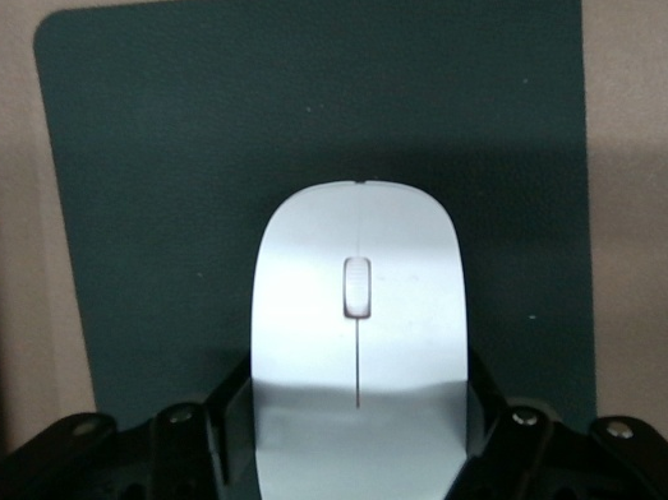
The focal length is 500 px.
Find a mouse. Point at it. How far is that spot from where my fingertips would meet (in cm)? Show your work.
Where the fingertips would meet: pixel (365, 386), depth ≈ 16.4 cm
Mouse: pixel (359, 350), depth ≈ 12.8 cm
Forward = object depth − fingertip depth = 12.8 − 16.4 = -3.6 cm
Right of the fingertips ≈ 0.1 cm
Down from the fingertips ≈ -2.3 cm
Total distance = √(forward² + right² + down²) = √((-3.6)² + 0.1² + (-2.3)²) = 4.3 cm
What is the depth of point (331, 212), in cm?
13.4
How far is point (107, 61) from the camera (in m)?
0.146
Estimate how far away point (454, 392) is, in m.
0.129
